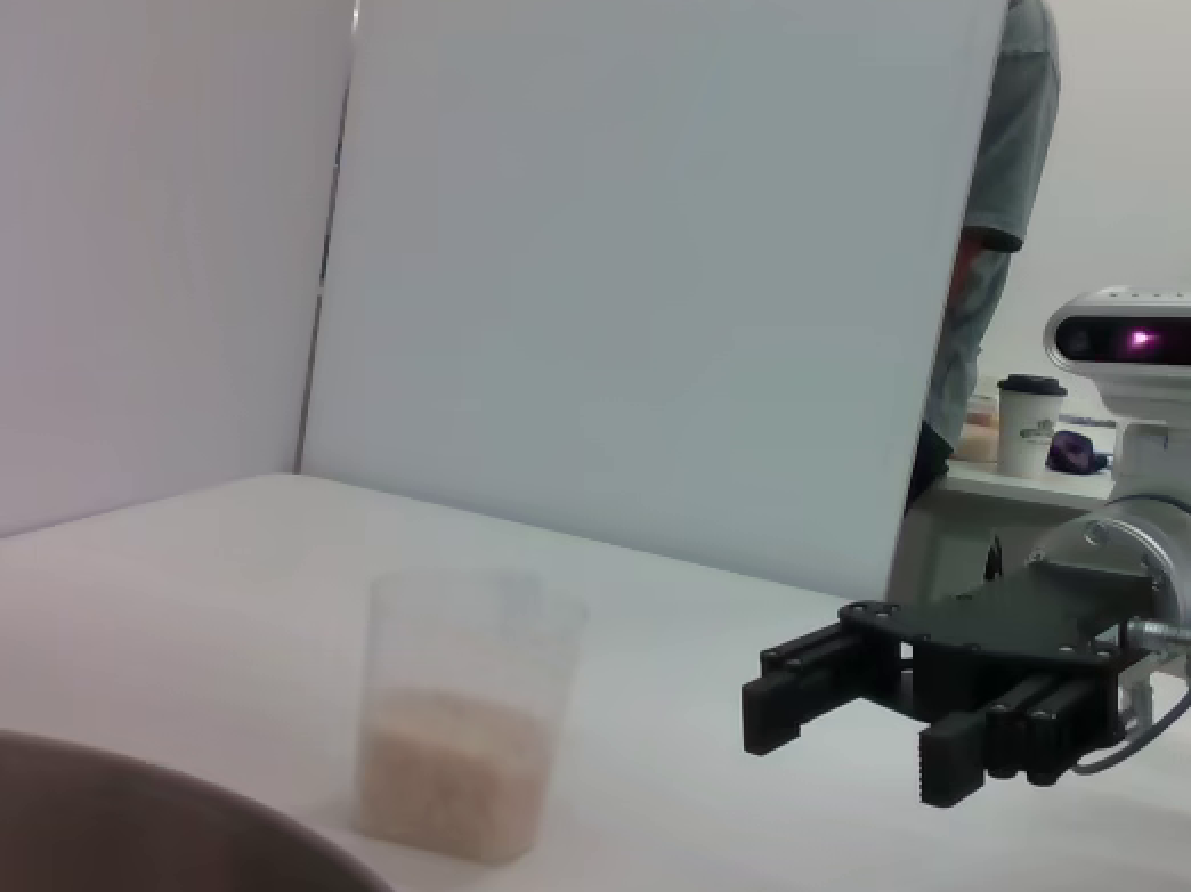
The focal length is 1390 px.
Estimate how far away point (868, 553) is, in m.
0.83
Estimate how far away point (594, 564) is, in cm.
80.4
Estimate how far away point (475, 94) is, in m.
0.85
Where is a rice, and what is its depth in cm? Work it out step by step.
Position in the image: (455, 763)
Endpoints: (361, 754), (543, 794)
Size in the image = √((543 - 361)² + (794 - 754)²) = 186 px
Real size ≈ 5.8 cm
Distance = focal length · real size / size in the image = 1390 · 5.8 / 186 = 43.3 cm
